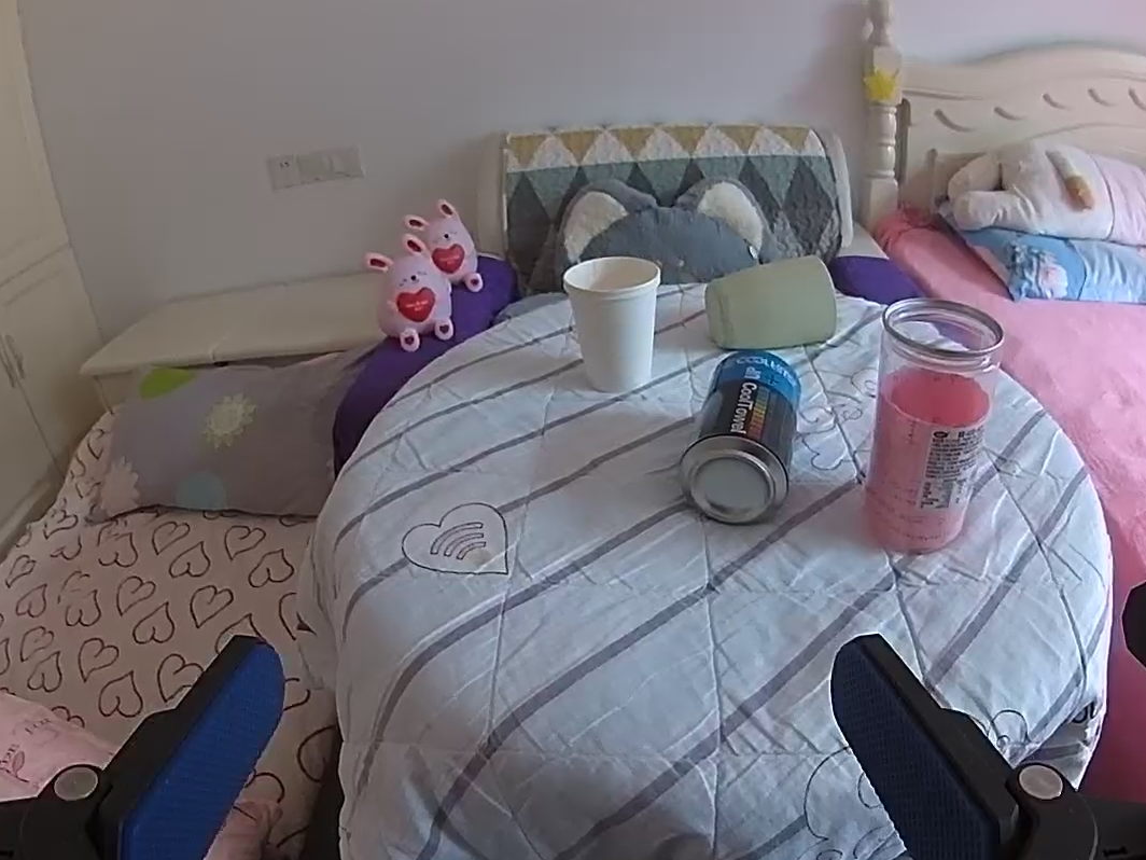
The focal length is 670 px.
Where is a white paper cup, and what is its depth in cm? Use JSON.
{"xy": [614, 323], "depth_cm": 48.8}
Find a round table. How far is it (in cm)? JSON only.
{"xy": [569, 604], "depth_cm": 34.6}
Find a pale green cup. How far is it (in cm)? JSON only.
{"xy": [770, 302], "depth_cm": 53.4}
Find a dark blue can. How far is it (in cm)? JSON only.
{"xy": [743, 437], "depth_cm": 35.9}
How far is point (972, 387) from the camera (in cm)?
28.9
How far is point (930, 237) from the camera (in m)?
1.21
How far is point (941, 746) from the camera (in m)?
0.07
